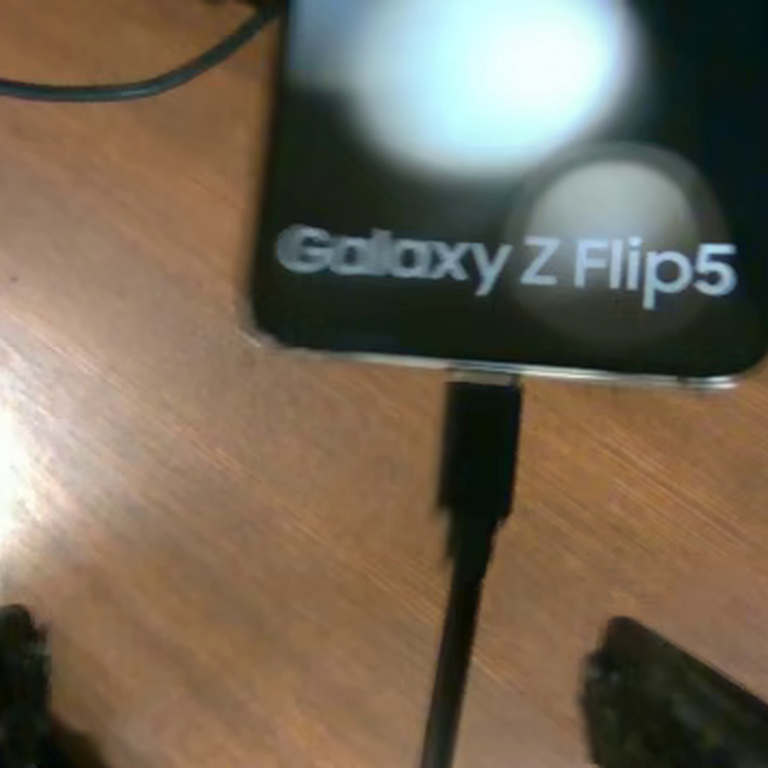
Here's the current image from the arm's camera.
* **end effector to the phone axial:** 25 millimeters.
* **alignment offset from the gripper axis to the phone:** Right: 27 millimeters / up: 54 millimeters.
